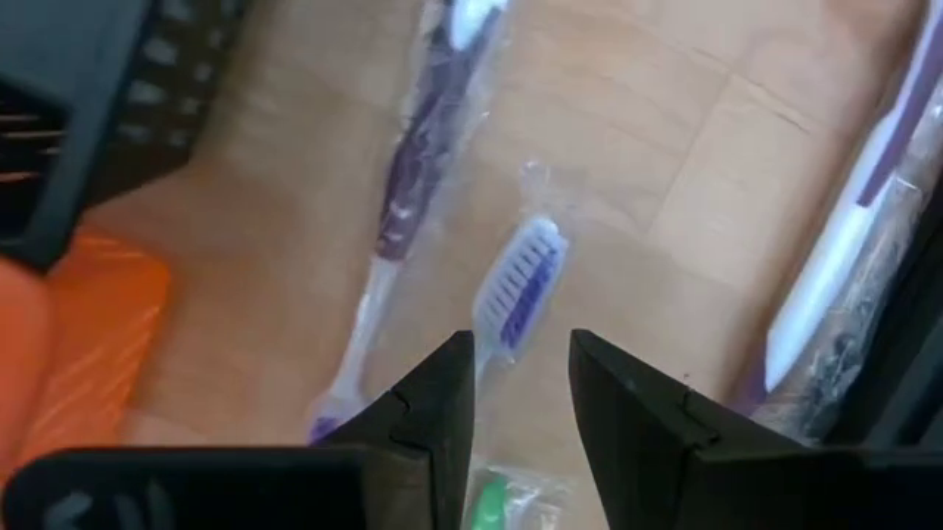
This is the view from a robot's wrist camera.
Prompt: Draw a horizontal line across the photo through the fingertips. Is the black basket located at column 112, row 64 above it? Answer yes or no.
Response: Yes.

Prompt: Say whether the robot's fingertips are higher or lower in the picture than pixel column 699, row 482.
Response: The robot's fingertips are higher in the picture.

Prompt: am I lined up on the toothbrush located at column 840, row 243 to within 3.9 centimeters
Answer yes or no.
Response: No.

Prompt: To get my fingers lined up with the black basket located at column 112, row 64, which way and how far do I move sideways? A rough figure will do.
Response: 2 inches to the left, approximately.

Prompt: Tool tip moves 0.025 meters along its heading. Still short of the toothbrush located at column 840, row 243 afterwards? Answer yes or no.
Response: No.

